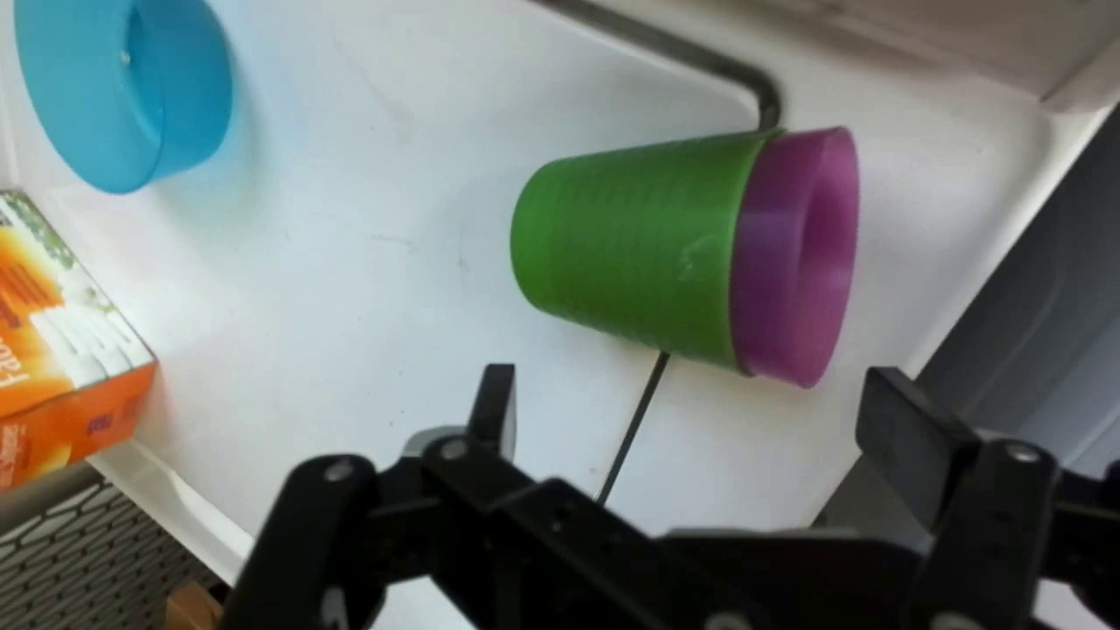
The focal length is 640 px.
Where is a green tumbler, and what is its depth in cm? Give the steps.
Location: (626, 248)
Opposite edges: (619, 335), (647, 146)
Size in the image = √((647 − 619)² + (335 − 146)²) = 191 px
True size ≈ 5.8 cm
Distance = focal length × true size / size in the image = 640 × 5.8 / 191 = 19.4 cm
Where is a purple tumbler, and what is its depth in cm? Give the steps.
Location: (796, 262)
Opposite edges: (779, 379), (807, 132)
Size in the image = √((807 − 779)² + (379 − 132)²) = 249 px
True size ≈ 6.5 cm
Distance = focal length × true size / size in the image = 640 × 6.5 / 249 = 16.7 cm
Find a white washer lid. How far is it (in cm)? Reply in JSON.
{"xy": [349, 288], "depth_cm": 33.8}
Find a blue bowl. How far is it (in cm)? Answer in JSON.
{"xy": [187, 88], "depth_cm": 30.6}
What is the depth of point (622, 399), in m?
0.28
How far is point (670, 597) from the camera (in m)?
0.07
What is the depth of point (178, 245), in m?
0.40
